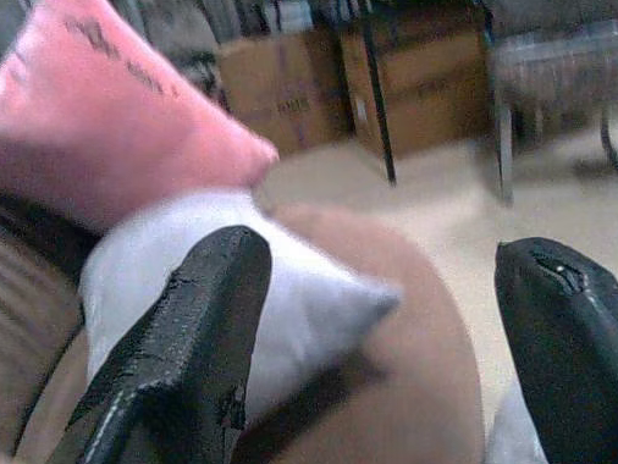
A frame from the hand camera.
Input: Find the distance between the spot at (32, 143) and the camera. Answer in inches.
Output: Its depth is about 22.5 in.
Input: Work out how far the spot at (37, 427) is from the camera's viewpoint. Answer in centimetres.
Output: 53.6 cm or so.
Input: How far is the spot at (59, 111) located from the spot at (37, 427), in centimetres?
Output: It comes to 33.9 cm.
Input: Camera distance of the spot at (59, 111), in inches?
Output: Around 22.7 in.
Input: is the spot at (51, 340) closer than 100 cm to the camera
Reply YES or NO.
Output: YES
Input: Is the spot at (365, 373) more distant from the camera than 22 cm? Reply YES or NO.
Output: YES
